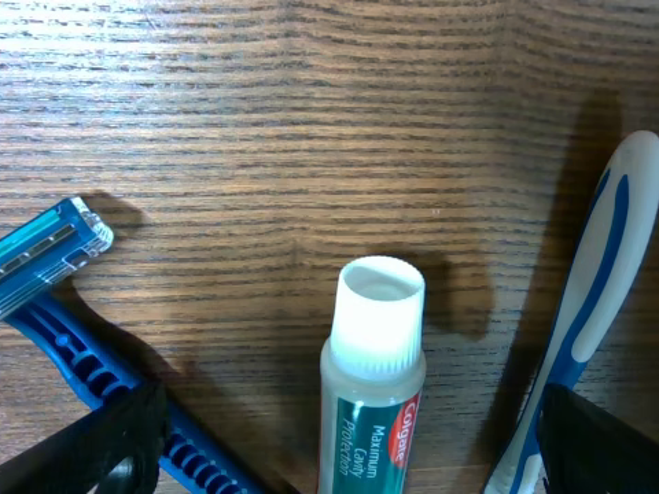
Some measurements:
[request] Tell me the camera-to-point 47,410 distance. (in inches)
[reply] Roughly 4.4 inches.
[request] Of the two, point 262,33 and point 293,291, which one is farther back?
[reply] Point 293,291.
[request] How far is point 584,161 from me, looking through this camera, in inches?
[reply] Roughly 3.4 inches.
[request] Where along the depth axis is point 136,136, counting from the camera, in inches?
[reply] Roughly 3.2 inches.
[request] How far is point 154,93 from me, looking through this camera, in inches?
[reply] Roughly 3.1 inches.
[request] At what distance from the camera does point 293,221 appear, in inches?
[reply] Roughly 3.6 inches.
